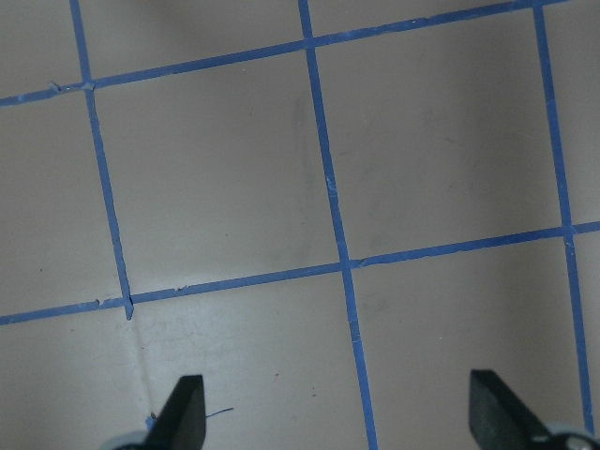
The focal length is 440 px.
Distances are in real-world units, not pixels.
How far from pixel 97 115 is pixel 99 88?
0.029 meters

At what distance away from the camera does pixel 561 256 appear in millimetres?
464

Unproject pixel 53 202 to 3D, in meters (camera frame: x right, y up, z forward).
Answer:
(-0.275, 0.025, 0.483)

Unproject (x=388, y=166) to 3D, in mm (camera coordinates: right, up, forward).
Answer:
(92, 63, 465)

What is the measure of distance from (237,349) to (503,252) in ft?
1.013

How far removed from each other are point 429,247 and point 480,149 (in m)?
0.115

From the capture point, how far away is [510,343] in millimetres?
474

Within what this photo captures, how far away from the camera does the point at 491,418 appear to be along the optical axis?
128 mm

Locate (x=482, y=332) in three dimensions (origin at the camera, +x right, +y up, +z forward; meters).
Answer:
(0.196, -0.117, 0.474)

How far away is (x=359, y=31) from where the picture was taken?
1.492 ft

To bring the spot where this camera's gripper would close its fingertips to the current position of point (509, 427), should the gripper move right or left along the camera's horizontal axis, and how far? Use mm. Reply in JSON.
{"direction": "right", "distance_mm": 44}

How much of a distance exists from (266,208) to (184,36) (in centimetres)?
20.3

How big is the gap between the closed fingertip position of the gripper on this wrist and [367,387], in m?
0.353

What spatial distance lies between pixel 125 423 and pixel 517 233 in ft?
1.596

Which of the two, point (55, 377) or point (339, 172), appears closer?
point (339, 172)

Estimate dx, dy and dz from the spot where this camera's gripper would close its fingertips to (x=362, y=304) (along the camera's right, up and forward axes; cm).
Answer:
(5.4, -2.9, 31.8)

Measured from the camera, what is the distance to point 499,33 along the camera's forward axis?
0.449 meters

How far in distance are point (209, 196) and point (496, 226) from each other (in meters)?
0.310

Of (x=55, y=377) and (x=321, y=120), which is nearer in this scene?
(x=321, y=120)

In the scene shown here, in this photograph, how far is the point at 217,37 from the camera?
0.461 m

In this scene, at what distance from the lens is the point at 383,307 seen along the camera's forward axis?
0.477 m

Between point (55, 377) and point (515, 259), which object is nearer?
point (515, 259)

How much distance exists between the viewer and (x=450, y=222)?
1.530 ft

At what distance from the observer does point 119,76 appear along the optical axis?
46.9 centimetres

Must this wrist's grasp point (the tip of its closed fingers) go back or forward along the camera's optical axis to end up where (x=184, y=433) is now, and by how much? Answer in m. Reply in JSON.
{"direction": "back", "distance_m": 0.039}
